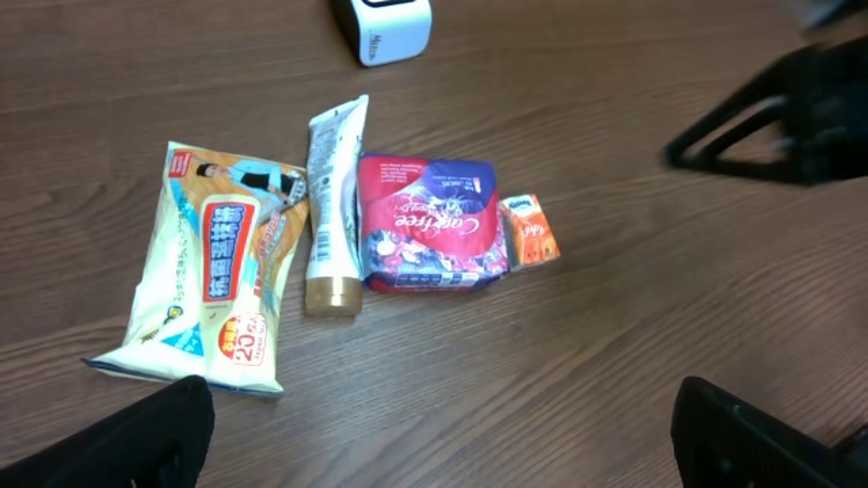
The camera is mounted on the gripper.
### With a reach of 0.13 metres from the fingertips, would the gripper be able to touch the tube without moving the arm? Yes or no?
No.

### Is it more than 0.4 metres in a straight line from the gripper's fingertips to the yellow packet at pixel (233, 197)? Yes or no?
No.

